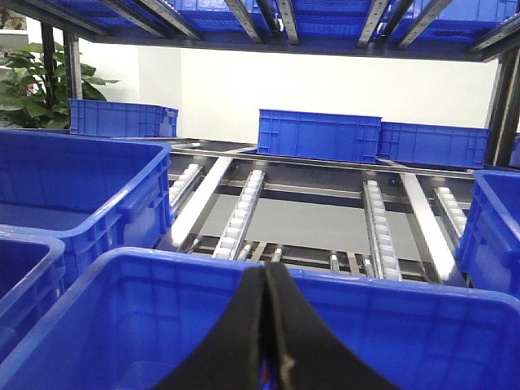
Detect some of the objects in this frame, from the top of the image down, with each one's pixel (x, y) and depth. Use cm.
blue plastic bin: [341, 26], 173.4 cm
blue plastic bin: [88, 117], 179.9 cm
blue plastic bin: [338, 137], 142.5 cm
blue plastic bin: [439, 145], 169.3 cm
blue plastic bin: [97, 196], 80.4 cm
metal flow rack: [435, 202], 100.1 cm
blue plastic bin: [488, 250], 58.1 cm
blue plastic bin: [32, 270], 40.1 cm
blue plastic bin: [135, 314], 46.4 cm

